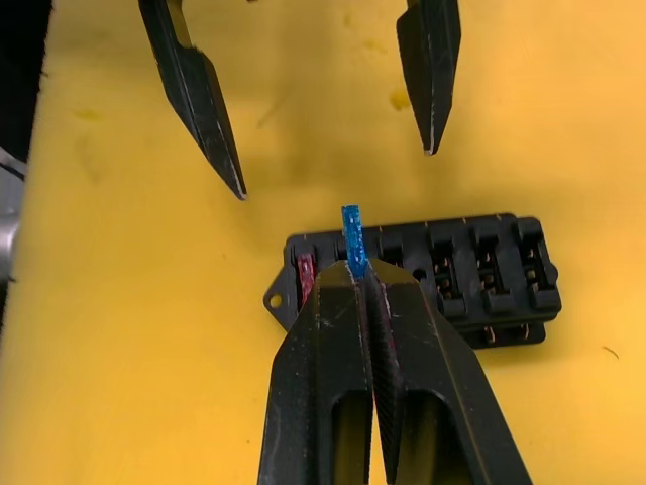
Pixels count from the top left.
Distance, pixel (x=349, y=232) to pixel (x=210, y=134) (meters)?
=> 0.062 meters.
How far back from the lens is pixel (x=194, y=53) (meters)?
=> 0.125 meters.
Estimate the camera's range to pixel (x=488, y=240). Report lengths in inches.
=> 5.3 inches.
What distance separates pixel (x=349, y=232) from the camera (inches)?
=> 4.1 inches.
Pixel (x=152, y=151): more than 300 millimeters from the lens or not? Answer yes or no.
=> No.
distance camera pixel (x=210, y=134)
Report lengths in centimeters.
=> 13.1 centimeters.
